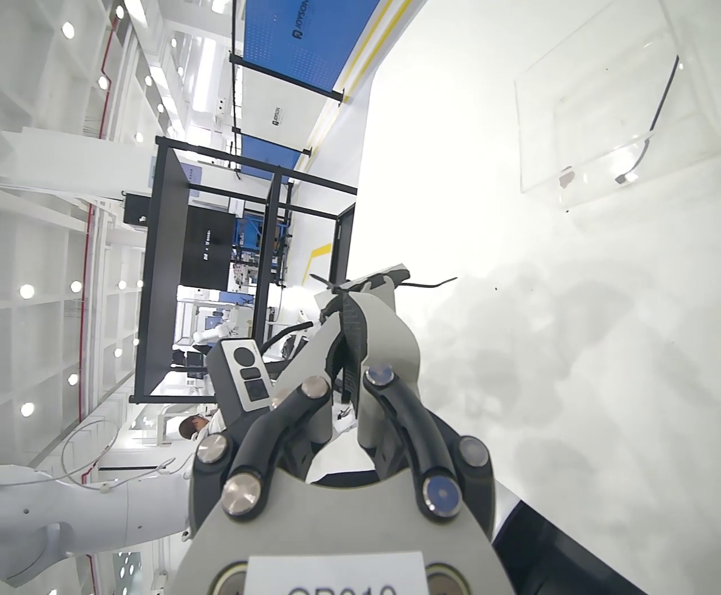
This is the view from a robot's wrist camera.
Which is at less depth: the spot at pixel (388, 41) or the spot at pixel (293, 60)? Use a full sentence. Between the spot at pixel (388, 41) and the spot at pixel (293, 60), the lens is nearest to the spot at pixel (388, 41).
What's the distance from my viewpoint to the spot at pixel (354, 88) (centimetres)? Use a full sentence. The spot at pixel (354, 88) appears at a camera distance of 249 cm.
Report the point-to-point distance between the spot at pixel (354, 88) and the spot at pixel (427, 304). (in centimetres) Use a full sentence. The distance of the spot at pixel (354, 88) from the spot at pixel (427, 304) is about 300 cm.
